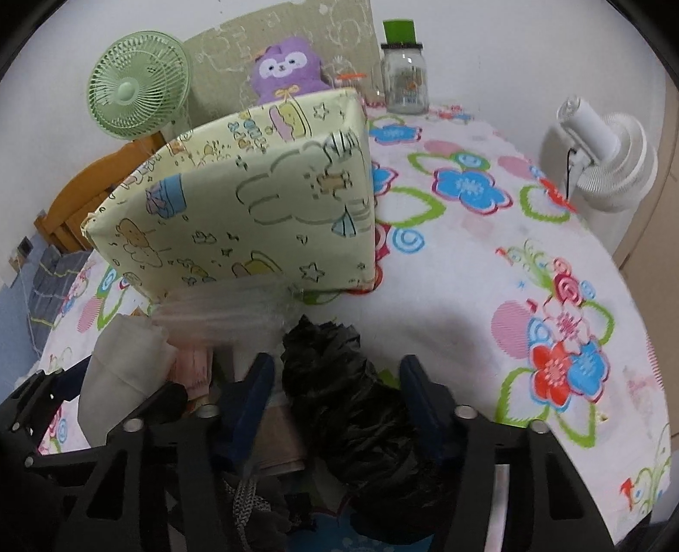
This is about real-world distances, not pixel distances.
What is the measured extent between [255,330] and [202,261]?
0.053 meters

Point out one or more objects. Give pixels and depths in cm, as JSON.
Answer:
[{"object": "black bag", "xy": [352, 403], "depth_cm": 9.6}]

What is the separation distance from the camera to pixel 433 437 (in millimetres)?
64

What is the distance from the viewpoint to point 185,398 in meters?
0.111

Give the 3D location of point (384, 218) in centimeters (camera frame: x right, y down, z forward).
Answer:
(3.7, -4.7, 21.1)

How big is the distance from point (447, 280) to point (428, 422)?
0.109 metres

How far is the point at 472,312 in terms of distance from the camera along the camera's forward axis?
0.471 ft

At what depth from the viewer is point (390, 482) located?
0.069 m

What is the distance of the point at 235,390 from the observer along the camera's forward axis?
0.261 feet

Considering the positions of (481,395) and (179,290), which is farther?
(179,290)

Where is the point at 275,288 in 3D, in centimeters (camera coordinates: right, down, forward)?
(-3.6, 0.7, 14.7)

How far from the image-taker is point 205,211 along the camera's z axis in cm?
11.5

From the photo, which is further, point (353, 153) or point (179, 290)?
point (179, 290)

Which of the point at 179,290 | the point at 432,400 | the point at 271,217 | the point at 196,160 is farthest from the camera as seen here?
the point at 196,160

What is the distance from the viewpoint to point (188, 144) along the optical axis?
221 millimetres

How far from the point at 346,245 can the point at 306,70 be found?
431 millimetres

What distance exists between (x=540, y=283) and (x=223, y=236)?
202 mm

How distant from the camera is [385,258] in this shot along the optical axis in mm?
182
